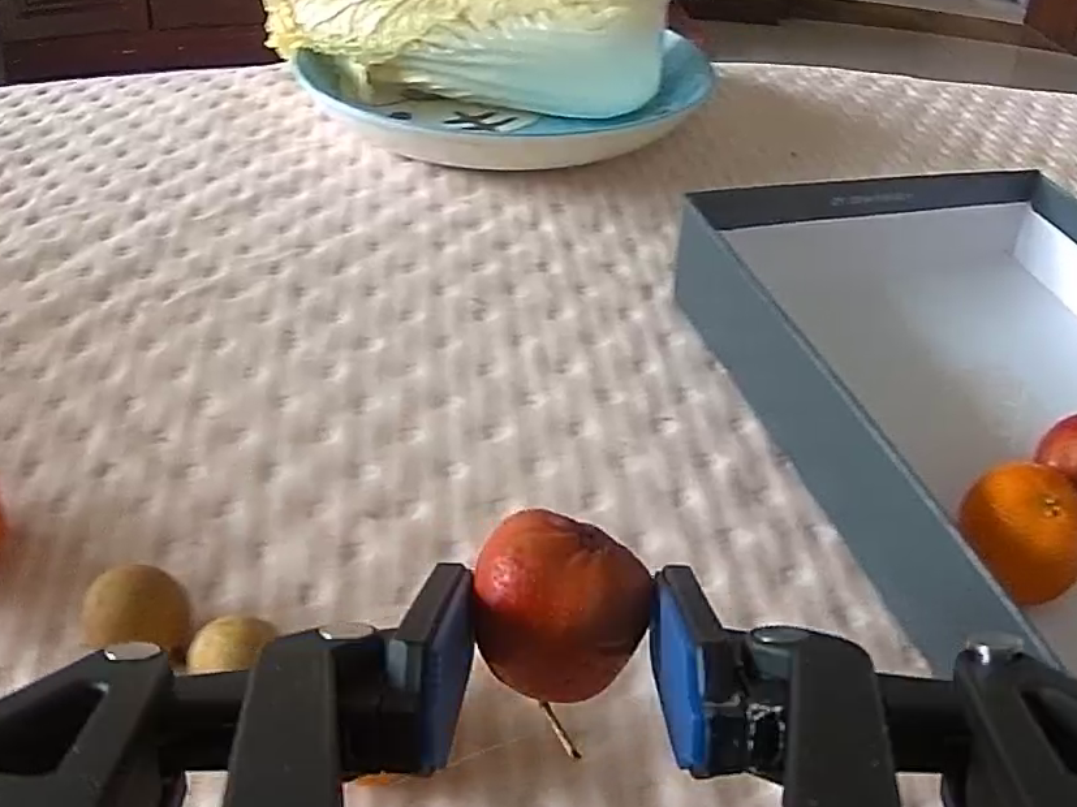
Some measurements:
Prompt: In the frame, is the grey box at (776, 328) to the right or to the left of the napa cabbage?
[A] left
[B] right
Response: B

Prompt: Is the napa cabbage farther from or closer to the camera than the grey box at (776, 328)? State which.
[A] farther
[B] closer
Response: A

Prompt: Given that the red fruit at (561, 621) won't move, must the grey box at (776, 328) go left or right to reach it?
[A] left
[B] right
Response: A

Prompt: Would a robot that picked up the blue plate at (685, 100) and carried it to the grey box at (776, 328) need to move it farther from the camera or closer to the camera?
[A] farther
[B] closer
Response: B

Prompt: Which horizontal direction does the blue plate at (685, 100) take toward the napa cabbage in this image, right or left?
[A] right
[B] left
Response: B

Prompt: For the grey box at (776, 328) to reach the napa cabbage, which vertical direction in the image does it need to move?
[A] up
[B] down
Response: A

